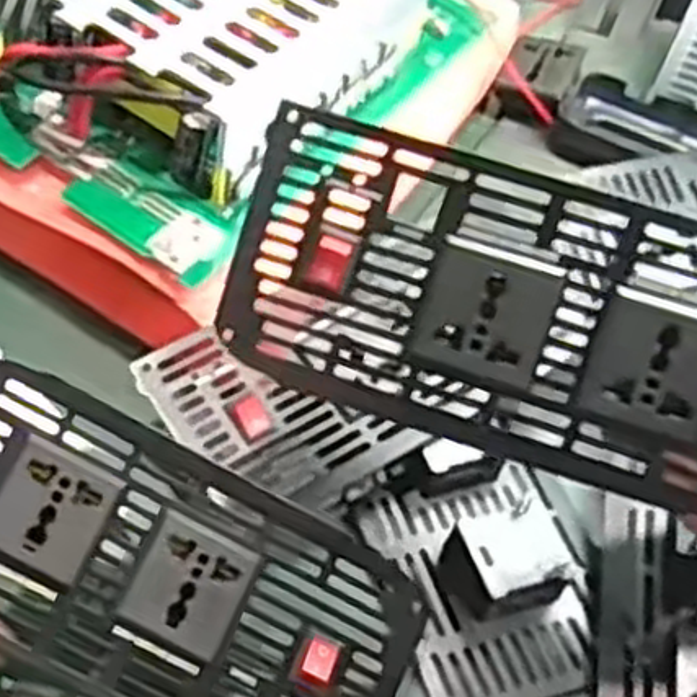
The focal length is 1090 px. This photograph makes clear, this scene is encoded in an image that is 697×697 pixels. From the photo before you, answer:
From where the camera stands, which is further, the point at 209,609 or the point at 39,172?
the point at 39,172

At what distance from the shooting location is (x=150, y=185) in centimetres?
48.1

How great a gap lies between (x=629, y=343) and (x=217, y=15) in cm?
23.8

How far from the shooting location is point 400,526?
0.459 m

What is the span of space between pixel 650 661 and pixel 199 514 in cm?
17.7

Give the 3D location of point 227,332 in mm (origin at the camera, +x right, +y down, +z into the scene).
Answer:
(-42, -6, 367)

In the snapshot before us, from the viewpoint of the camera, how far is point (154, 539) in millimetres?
385

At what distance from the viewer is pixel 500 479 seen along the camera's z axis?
48.0 cm

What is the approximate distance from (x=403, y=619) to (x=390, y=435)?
7.9cm

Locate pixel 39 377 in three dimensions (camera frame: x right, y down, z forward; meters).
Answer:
(-0.111, 0.011, 0.383)

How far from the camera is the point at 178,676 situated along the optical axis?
38.2 cm

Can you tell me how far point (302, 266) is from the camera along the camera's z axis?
0.359 meters

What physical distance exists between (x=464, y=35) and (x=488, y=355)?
274 mm

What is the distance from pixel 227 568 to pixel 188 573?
1.4cm

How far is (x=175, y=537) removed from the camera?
38.6 centimetres

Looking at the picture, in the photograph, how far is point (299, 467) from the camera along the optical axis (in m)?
0.446

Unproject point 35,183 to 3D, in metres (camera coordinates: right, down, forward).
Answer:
(-0.144, -0.075, 0.482)

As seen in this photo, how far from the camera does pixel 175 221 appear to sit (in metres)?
0.469

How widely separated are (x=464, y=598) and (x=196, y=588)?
0.114m
